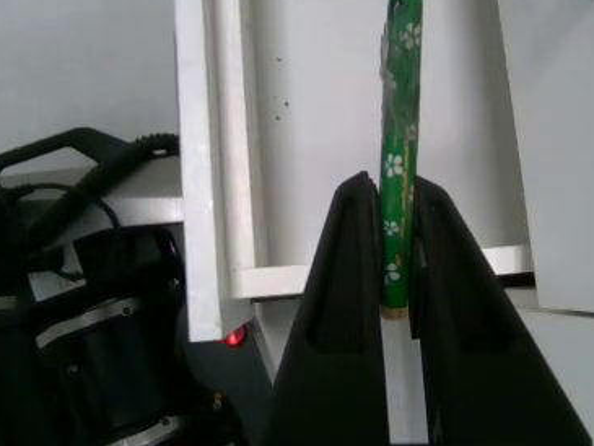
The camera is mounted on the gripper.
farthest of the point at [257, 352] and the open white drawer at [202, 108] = The point at [257, 352].
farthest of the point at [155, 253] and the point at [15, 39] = The point at [15, 39].
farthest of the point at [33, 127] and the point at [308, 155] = The point at [33, 127].
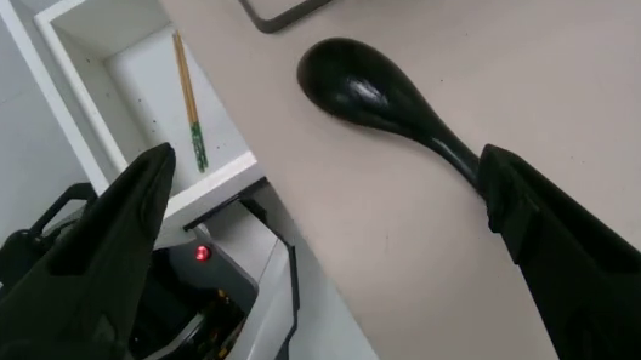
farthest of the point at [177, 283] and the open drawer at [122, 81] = The point at [177, 283].
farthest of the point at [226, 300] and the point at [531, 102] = The point at [226, 300].
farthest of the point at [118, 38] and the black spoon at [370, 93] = The point at [118, 38].
